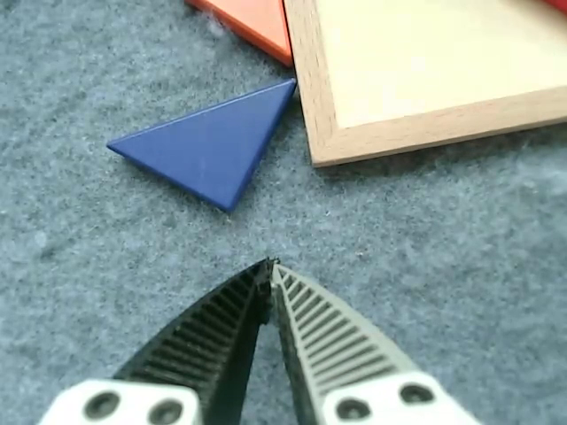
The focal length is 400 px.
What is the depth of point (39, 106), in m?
0.14
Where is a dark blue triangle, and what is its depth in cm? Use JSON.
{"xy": [208, 146], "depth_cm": 12.8}
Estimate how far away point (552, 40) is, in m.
0.13
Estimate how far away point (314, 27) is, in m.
0.13
